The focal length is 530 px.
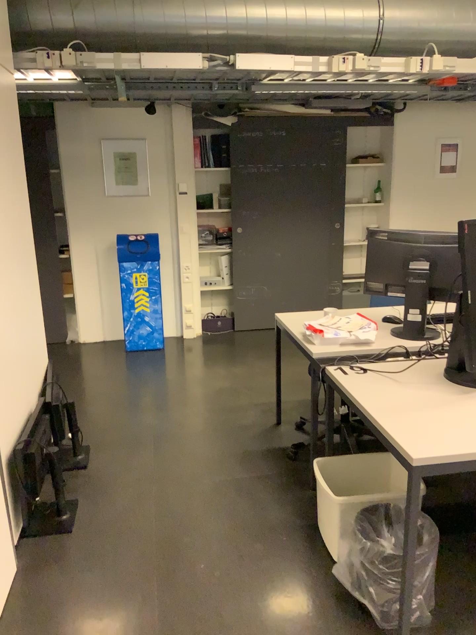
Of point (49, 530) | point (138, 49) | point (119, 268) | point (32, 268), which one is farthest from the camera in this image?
point (119, 268)

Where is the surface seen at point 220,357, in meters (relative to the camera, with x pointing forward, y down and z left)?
(4.84, 0.43, 0.15)

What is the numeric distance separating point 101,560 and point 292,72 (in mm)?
2747

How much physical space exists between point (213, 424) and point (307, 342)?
1.11 meters

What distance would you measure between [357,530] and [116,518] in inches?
45.6

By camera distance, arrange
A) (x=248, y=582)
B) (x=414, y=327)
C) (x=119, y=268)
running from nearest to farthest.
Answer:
(x=248, y=582) < (x=414, y=327) < (x=119, y=268)

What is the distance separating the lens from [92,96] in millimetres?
3525

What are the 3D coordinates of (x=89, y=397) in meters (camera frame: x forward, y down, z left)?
(3.93, 0.64, 1.10)

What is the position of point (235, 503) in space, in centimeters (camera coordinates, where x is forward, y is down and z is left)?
(256, 94, 1)

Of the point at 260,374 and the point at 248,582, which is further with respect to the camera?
the point at 260,374

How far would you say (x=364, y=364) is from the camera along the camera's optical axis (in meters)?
2.37

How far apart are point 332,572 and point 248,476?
0.82m

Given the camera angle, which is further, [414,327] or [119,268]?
[119,268]

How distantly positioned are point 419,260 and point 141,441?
191 cm

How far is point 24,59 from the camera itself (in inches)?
114

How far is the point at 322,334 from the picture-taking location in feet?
8.77

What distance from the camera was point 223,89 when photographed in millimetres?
3287

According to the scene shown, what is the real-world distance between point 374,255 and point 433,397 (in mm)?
1036

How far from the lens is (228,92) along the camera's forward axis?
335cm

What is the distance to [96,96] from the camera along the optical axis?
354cm

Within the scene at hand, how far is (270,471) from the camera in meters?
2.86

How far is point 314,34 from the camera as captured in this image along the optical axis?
3.16 meters

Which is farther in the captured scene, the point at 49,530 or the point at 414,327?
the point at 414,327
